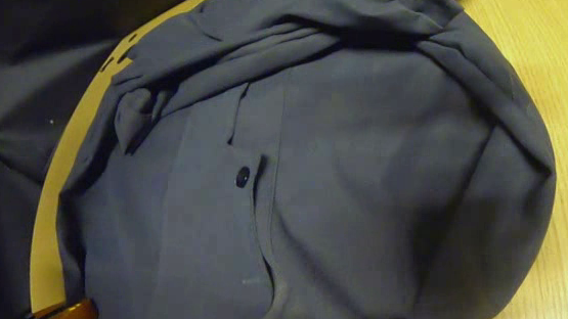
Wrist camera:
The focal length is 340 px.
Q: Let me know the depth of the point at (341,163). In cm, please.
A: Estimated at 17.6 cm.
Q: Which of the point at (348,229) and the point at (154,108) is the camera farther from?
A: The point at (154,108) is further away.
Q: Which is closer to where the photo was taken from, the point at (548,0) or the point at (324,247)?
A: The point at (324,247) is nearer the lens.
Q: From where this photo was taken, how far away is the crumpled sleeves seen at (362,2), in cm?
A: It's 19.2 cm away.
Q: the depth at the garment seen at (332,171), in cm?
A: The garment seen at (332,171) sits about 17.6 cm away.
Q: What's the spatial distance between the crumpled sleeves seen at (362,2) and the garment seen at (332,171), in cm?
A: Roughly 12.8 cm in a straight line.
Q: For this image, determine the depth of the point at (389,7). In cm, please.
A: 18.4 cm or so.
